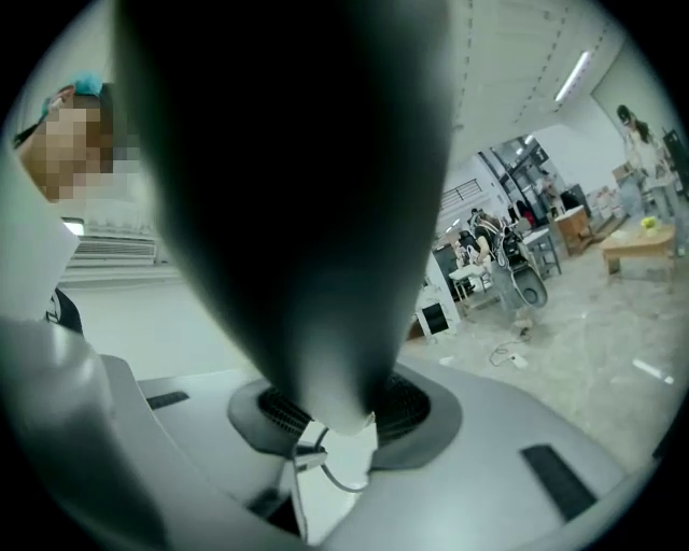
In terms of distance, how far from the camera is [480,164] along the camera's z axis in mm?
4978

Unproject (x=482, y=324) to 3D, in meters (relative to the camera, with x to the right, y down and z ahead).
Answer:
(1.916, 0.717, 1.830)

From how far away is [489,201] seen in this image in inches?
208.37

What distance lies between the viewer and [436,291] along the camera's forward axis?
2064 mm

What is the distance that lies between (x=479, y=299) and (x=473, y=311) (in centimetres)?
26.9

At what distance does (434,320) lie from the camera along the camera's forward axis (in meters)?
2.07

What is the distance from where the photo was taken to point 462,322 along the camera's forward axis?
2233 millimetres

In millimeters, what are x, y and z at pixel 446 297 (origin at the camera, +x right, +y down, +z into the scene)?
(1395, 336, 2050)

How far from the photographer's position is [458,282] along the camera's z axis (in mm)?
2449

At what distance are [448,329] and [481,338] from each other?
1.568 feet

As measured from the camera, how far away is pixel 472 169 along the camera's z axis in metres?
5.26

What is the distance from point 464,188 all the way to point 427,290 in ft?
21.75

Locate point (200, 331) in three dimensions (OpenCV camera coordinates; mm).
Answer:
(-2427, 976, 2080)

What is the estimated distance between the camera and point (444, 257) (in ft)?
8.45

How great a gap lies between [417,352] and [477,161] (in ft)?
26.56

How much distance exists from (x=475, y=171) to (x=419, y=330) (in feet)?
24.30

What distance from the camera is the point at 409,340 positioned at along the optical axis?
2614 millimetres
